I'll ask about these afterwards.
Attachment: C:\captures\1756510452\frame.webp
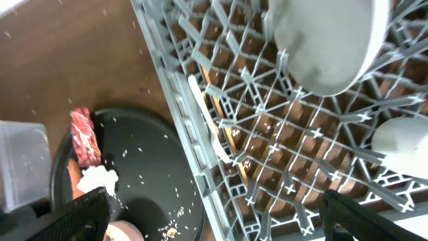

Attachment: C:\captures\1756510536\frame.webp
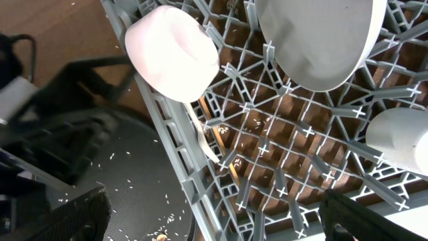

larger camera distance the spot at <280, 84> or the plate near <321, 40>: The spot at <280, 84>.
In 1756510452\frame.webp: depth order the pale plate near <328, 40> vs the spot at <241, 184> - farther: The spot at <241, 184>.
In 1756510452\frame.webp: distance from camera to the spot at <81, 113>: 43.0 cm.
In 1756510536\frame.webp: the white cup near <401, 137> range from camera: 22.2 cm.
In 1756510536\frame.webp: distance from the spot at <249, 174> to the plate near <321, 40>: 21.8 cm.
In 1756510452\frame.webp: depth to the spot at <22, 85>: 52.9 cm.
